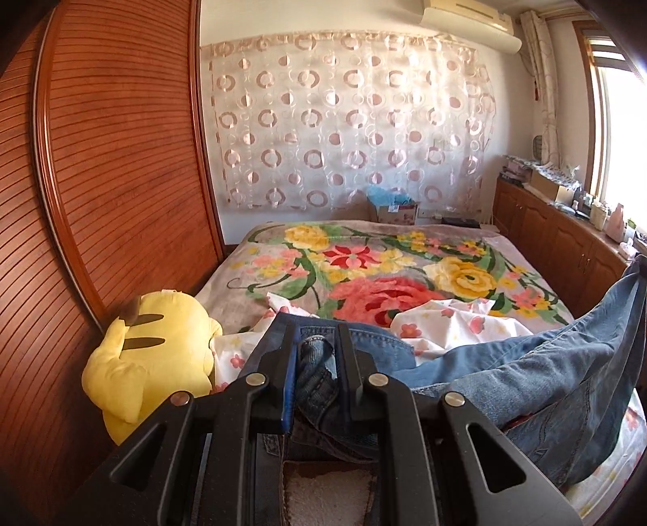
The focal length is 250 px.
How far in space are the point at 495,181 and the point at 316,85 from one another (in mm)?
1580

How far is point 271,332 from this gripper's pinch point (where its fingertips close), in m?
0.149

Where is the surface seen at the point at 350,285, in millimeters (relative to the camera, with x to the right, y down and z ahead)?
(113, 53, 844)

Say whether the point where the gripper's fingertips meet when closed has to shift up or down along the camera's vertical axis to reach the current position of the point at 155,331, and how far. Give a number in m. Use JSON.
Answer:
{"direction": "down", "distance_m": 0.085}

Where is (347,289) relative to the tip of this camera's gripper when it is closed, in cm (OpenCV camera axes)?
(10.2, 3.0, 69.4)

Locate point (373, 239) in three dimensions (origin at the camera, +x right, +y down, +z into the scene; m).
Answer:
(0.258, -0.142, 1.129)

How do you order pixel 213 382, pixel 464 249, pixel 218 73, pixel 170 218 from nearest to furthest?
pixel 213 382
pixel 170 218
pixel 464 249
pixel 218 73

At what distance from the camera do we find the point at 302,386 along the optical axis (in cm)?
10.0

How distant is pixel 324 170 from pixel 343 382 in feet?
6.024

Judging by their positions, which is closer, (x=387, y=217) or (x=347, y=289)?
(x=347, y=289)

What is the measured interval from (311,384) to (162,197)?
0.791 meters

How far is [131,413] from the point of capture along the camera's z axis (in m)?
0.239

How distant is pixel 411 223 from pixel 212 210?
1.269 m

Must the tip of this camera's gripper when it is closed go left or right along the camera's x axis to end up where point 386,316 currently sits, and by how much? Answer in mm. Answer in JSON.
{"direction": "right", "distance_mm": 204}

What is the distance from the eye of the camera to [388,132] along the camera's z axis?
5.073 feet

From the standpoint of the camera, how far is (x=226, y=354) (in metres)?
0.479

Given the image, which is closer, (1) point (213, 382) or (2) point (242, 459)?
(2) point (242, 459)

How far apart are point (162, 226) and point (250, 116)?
133.5cm

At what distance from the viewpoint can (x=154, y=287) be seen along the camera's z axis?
0.630 m

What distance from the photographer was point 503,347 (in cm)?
25.8

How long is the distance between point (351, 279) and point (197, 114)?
0.887 m

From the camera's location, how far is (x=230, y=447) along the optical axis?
4.8 cm

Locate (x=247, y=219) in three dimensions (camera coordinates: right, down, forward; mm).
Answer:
(-579, -421, 2016)

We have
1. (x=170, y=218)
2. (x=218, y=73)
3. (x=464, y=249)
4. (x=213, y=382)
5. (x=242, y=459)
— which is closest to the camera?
(x=242, y=459)

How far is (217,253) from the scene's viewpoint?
1070 mm

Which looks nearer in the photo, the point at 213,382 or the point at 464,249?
the point at 213,382

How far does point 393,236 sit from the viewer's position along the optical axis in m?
1.148
